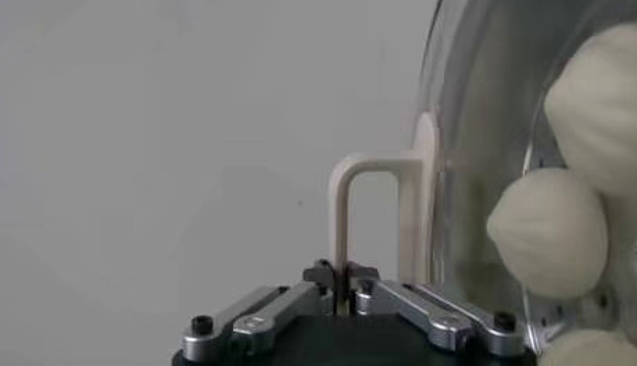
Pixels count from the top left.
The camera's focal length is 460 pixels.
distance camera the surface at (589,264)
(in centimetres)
25.0
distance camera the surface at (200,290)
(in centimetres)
54.2
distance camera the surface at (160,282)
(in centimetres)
53.9
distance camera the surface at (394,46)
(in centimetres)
48.7
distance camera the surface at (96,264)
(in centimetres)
53.5
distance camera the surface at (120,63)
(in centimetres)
49.0
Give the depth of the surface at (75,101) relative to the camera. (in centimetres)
49.8
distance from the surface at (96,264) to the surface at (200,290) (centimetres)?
12.6
